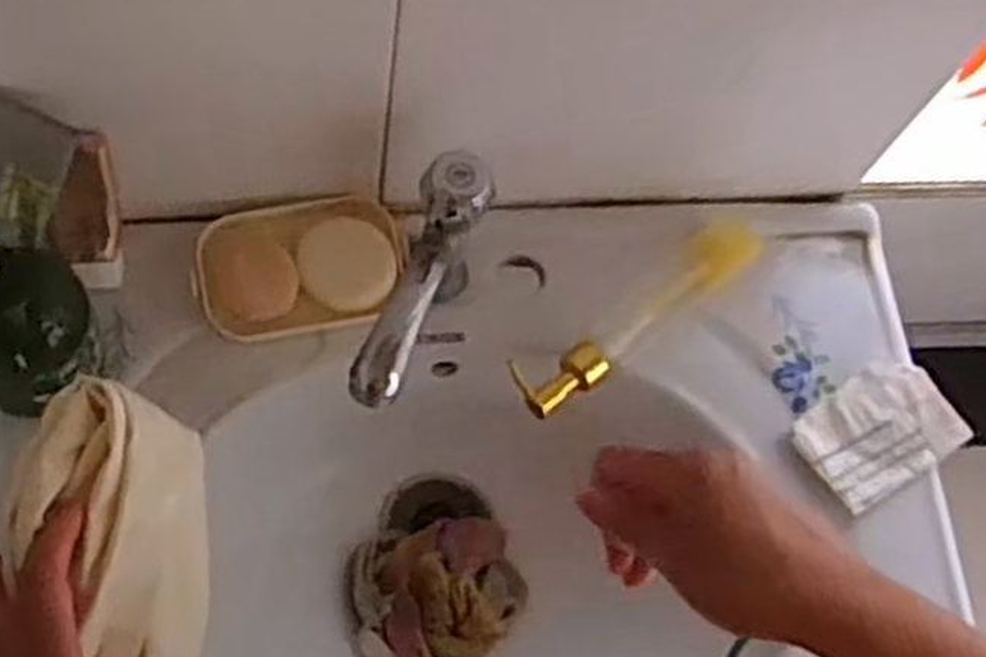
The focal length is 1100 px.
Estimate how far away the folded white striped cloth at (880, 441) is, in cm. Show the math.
Edge pixels: (817, 480), (936, 386)
Real size ≈ 9.7 cm
Size in the image = √((936 - 817)² + (480 - 386)²) = 152 px
Depth = focal length × real size / size in the image = 1100 × 9.7 / 152 = 70.2 cm
